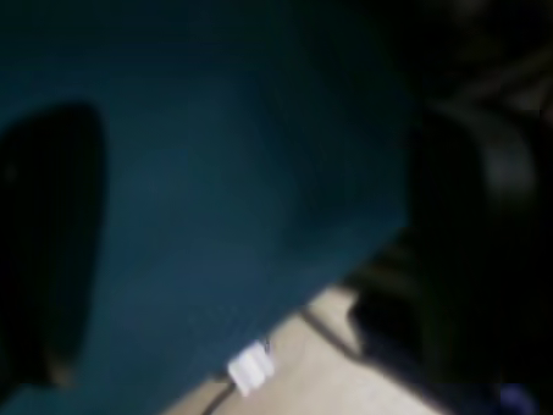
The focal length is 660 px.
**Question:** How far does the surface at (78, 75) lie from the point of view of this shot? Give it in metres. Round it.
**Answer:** 0.12 metres

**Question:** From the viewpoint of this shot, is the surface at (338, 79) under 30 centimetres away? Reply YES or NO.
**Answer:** YES

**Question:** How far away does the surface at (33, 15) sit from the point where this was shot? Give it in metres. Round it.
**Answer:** 0.12 metres

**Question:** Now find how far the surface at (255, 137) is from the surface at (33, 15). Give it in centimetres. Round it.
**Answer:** 5 centimetres

